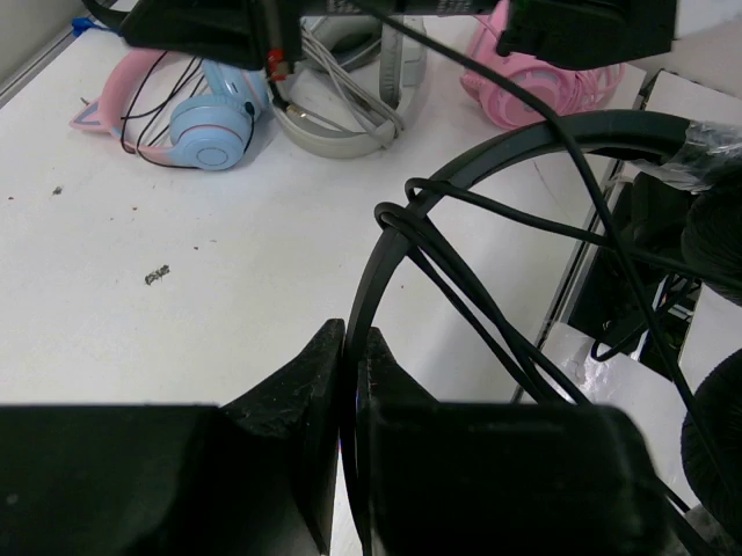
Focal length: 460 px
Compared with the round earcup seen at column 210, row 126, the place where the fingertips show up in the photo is lower.
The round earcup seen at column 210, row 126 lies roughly 15.8 inches from the fingertips.
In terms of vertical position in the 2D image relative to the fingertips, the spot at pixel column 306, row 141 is further up.
